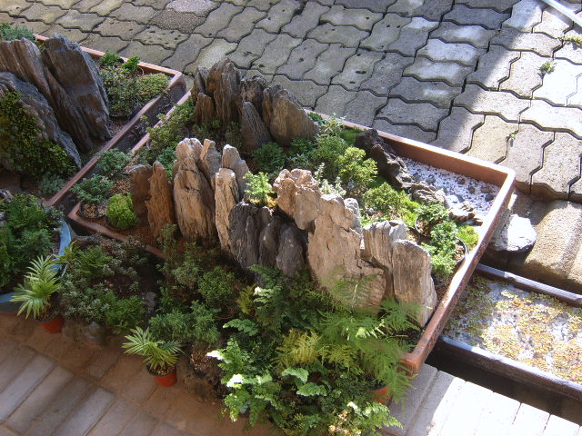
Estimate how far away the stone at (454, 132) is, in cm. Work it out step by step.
Edges: (465, 108), (447, 149)
Physical span: about 14.1 cm
Apparent span = sqrt((465 - 447)^2 + (149 - 108)^2) = 45 px
Focal length: about 760 px
Distance from the camera = focal length * physical span / apparent span = 760 * 14.1 / 45 = 238.1 cm
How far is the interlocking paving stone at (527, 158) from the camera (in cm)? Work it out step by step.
Edges: (540, 130), (517, 184)
Physical span: about 17.9 cm
Apparent span = sqrt((540 - 517)^2 + (184 - 130)^2) = 59 px
Distance from the camera = focal length * physical span / apparent span = 760 * 17.9 / 59 = 230.6 cm
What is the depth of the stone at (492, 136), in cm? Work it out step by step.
Edges: (500, 118), (483, 160)
Physical span: about 13.9 cm
Apparent span = sqrt((500 - 483)^2 + (160 - 118)^2) = 45 px
Distance from the camera = focal length * physical span / apparent span = 760 * 13.9 / 45 = 234.8 cm
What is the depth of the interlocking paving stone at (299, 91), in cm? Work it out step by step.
Edges: (272, 78), (323, 94)
Physical span: about 18.6 cm
Apparent span = sqrt((323 - 272)^2 + (94 - 78)^2) = 53 px
Distance from the camera = focal length * physical span / apparent span = 760 * 18.6 / 53 = 266.7 cm
